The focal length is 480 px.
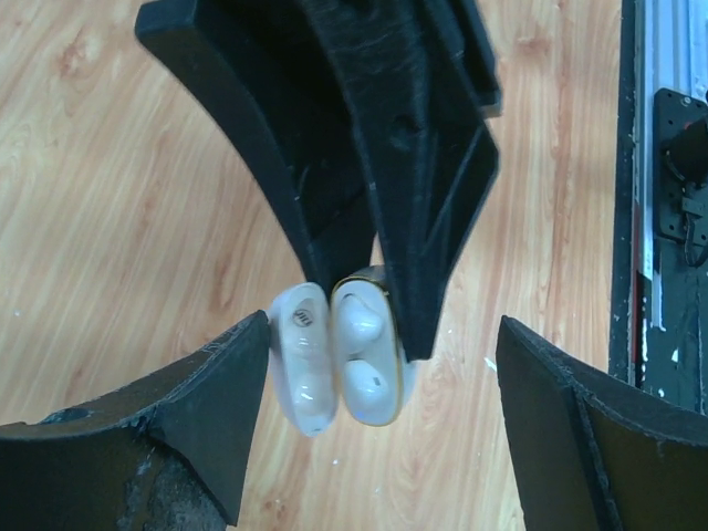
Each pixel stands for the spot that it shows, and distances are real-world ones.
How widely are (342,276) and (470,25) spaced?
86mm

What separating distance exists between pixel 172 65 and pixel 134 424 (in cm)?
9.2

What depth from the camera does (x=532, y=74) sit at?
538 mm

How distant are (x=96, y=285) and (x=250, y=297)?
0.393 ft

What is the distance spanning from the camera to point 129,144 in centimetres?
43.7

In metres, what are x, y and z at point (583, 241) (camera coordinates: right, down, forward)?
(0.238, -0.025, 0.479)

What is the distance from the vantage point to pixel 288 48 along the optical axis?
0.435ft

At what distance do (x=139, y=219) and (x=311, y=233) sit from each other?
0.316m

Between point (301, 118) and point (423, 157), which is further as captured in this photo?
point (301, 118)

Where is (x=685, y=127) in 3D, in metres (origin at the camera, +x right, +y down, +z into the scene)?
(0.393, -0.164, 0.537)

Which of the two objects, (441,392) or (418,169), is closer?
(418,169)

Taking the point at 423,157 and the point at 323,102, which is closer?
the point at 423,157

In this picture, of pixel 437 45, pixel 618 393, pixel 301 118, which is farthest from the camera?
pixel 301 118

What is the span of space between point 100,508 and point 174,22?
0.101m

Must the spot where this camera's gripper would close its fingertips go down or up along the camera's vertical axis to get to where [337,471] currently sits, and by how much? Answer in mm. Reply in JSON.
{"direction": "down", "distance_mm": 144}

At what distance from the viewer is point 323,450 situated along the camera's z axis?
1.251ft

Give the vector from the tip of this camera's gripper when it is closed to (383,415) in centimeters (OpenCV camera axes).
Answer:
(0.0, 3.0, 0.7)

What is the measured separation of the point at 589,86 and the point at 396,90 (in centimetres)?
54.0

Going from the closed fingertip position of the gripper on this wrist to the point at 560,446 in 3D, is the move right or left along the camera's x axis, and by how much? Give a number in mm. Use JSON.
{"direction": "right", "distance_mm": 32}

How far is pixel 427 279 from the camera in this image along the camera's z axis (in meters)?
0.149

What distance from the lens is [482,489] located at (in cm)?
38.9

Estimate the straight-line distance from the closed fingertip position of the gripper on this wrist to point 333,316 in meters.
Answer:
0.017

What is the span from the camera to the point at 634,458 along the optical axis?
0.065m

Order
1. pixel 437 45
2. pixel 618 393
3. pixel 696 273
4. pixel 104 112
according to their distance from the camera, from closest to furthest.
pixel 618 393 → pixel 437 45 → pixel 104 112 → pixel 696 273

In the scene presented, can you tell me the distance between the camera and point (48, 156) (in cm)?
42.2

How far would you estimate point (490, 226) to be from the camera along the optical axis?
0.467m

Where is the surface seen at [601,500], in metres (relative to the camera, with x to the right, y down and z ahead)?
(0.041, 0.039, 0.076)
